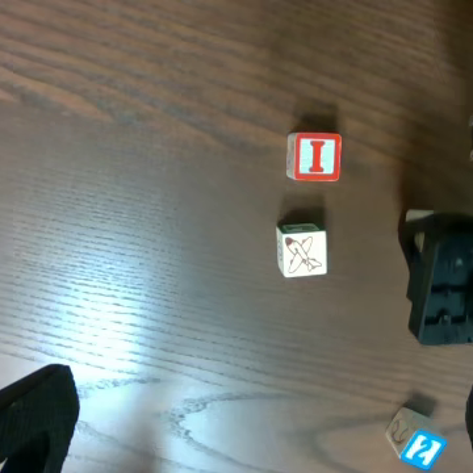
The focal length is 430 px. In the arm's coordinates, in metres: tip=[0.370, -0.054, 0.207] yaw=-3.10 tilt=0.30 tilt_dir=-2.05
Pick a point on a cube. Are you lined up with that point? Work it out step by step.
Cube: pixel (301, 237)
Where the gripper would land: (221, 224)
Offset right in the picture ~ 0.051 m
Offset up in the picture ~ -0.004 m
Picture right, in the arm's axes = (cos(yaw), sin(yaw)) = (cos(-3.10), sin(-3.10)) = (-0.999, -0.042)
Picture up, in the arm's axes = (-sin(yaw), cos(yaw)) = (0.042, -0.999)
Move = offset right * picture right + offset up * picture up = 0.051 * (-0.999, -0.042) + (-0.004) * (0.042, -0.999) = (-0.051, 0.002) m
Target = tip + move = (0.370, -0.054) + (-0.051, 0.002) = (0.319, -0.052) m
Distance to move = sqrt((-0.051)**2 + 0.002**2) = 0.051 m
Lined up (within 0.02 m)? 0.051 >= 0.02, so no
